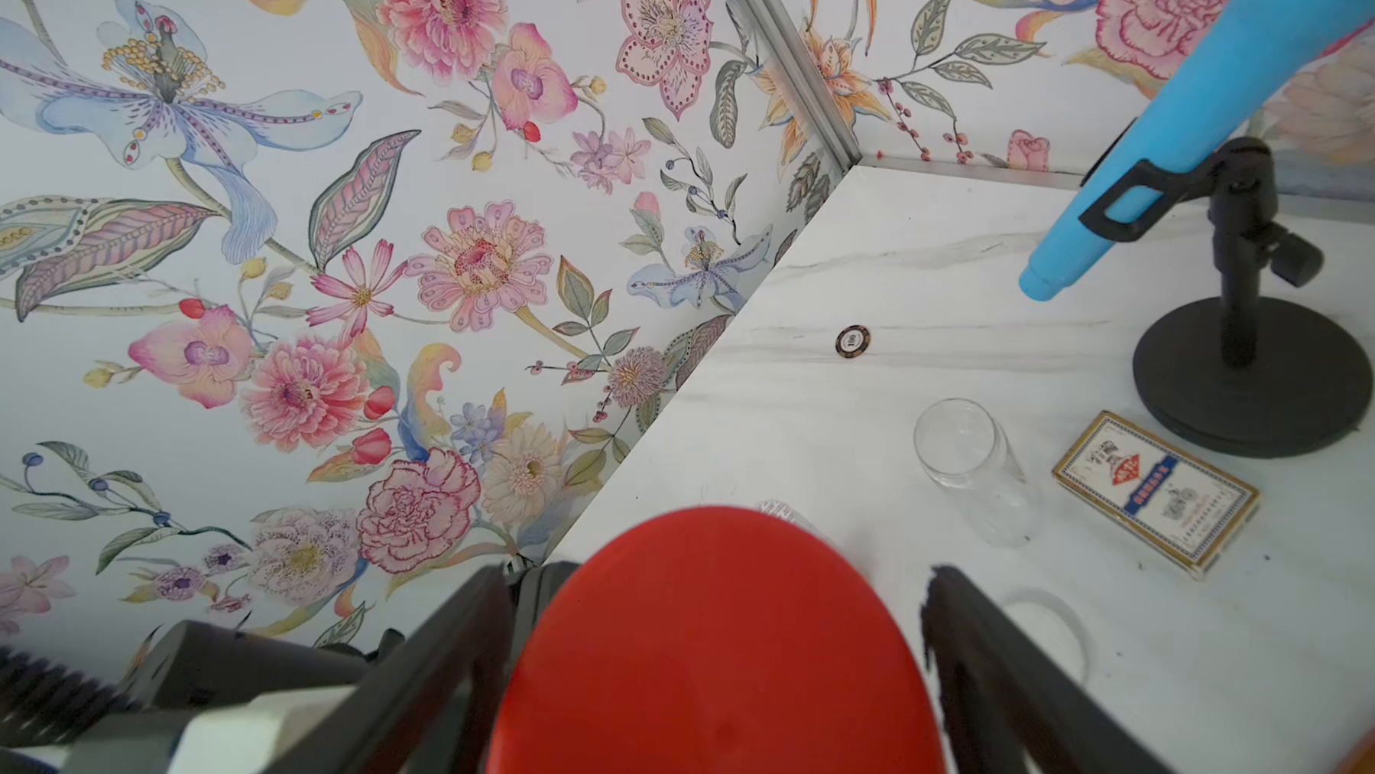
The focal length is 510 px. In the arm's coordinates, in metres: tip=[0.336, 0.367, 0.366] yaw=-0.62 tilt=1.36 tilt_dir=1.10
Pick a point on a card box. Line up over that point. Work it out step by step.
Card box: at (1156, 493)
Where the gripper would land: (720, 604)
Offset right in the image ≈ 0.117 m
Offset up in the image ≈ 0.141 m
Image right, in the arm's axes = (cos(yaw), sin(yaw)) = (cos(-0.62), sin(-0.62)) = (0.814, -0.581)
Image up, in the arm's axes = (-sin(yaw), cos(yaw)) = (0.581, 0.814)
Move = offset right · image right + offset up · image up = 0.117 · (0.814, -0.581) + 0.141 · (0.581, 0.814) = (0.177, 0.047) m
Goal = tip + move = (0.336, 0.367) + (0.177, 0.047) = (0.513, 0.414) m
Distance to move = √(0.177² + 0.047²) = 0.183 m
Already lined up (within 0.02 m)? 0.183 ≥ 0.02, so no
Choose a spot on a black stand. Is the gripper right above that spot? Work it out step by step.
Black stand: at (1251, 382)
Where the gripper would land: (720, 604)
Offset right in the image ≈ 0.198 m
Offset up in the image ≈ 0.187 m
Image right, in the arm's axes = (cos(yaw), sin(yaw)) = (cos(-0.62), sin(-0.62)) = (0.814, -0.581)
Image up, in the arm's axes = (-sin(yaw), cos(yaw)) = (0.581, 0.814)
Move = offset right · image right + offset up · image up = 0.198 · (0.814, -0.581) + 0.187 · (0.581, 0.814) = (0.270, 0.037) m
Goal = tip + move = (0.336, 0.367) + (0.270, 0.037) = (0.606, 0.404) m
Distance to move = √(0.270² + 0.037²) = 0.273 m
Lined up (within 0.02 m)? 0.273 ≥ 0.02, so no
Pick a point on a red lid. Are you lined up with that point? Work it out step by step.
Red lid: at (716, 665)
Where the gripper would land: (720, 604)
Offset right in the image ≈ 0.009 m
Offset up in the image ≈ -0.014 m
Image right, in the arm's axes = (cos(yaw), sin(yaw)) = (cos(-0.62), sin(-0.62)) = (0.814, -0.581)
Image up, in the arm's axes = (-sin(yaw), cos(yaw)) = (0.581, 0.814)
Move = offset right · image right + offset up · image up = 0.009 · (0.814, -0.581) + (-0.014) · (0.581, 0.814) = (-0.001, -0.017) m
Goal = tip + move = (0.336, 0.367) + (-0.001, -0.017) = (0.335, 0.350) m
Distance to move = √((-0.001)² + (-0.017)²) = 0.017 m
Lined up (within 0.02 m)? 0.017 < 0.02, so yes
